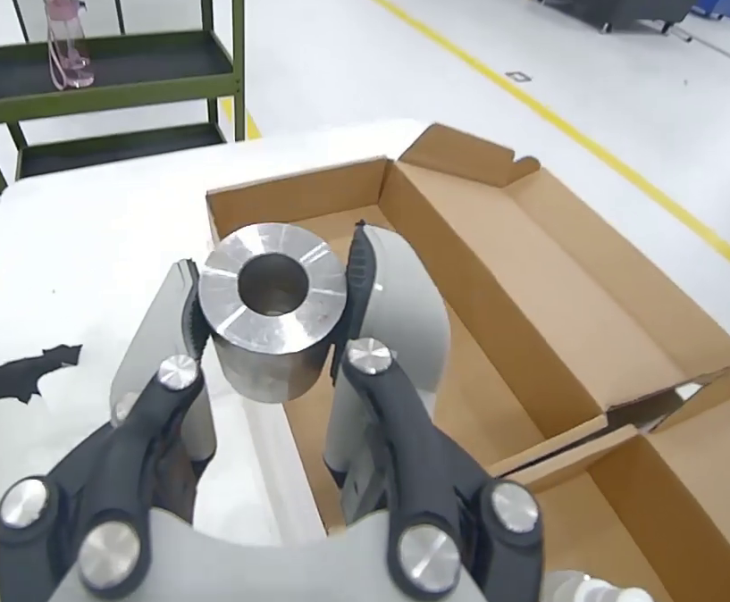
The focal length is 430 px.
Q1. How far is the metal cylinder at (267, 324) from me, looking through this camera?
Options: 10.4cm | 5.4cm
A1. 10.4cm

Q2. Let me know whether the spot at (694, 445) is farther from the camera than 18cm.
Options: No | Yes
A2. Yes

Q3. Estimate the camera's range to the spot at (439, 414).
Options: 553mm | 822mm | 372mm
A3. 372mm

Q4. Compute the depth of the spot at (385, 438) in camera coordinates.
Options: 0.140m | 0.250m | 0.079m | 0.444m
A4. 0.079m

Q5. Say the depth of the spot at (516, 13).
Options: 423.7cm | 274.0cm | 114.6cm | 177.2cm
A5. 274.0cm

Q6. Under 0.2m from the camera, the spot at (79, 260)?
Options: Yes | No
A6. No

